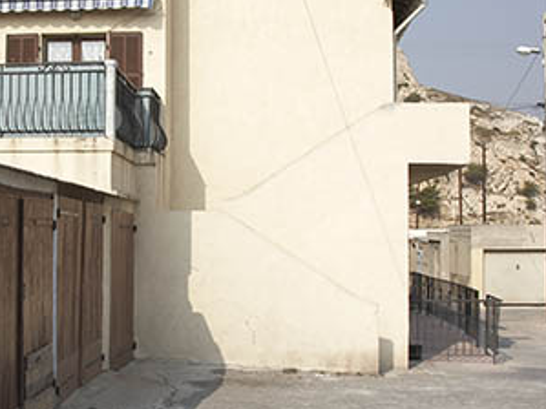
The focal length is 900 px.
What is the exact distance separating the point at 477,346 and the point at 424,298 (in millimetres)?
7907

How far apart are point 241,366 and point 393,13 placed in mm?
7032

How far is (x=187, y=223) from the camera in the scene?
14392 millimetres

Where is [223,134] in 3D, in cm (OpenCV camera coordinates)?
(-86, -121, 1543)

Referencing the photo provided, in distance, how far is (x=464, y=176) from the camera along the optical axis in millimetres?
66521

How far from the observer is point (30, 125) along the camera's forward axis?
484 inches

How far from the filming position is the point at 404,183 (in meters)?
15.0

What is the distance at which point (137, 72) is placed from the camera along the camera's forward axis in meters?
14.9

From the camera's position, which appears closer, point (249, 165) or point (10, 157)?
point (10, 157)

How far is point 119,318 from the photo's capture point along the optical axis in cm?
1292

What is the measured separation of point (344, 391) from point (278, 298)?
2324mm

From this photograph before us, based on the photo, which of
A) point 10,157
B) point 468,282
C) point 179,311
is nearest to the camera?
point 10,157

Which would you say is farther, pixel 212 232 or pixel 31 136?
pixel 212 232

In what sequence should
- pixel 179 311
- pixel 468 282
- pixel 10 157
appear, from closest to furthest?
pixel 10 157, pixel 179 311, pixel 468 282

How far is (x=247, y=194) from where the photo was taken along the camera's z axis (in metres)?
15.2

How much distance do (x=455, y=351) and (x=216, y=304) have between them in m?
5.65

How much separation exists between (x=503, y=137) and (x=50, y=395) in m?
70.7

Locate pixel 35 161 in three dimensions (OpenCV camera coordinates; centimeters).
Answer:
(-330, -60, 1220)

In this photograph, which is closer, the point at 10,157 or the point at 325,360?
the point at 10,157

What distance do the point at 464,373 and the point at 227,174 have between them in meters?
5.04

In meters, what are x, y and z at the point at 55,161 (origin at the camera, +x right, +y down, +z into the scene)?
(-2.99, -0.59, 12.10)

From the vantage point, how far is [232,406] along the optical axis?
1106cm

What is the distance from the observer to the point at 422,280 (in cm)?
2624
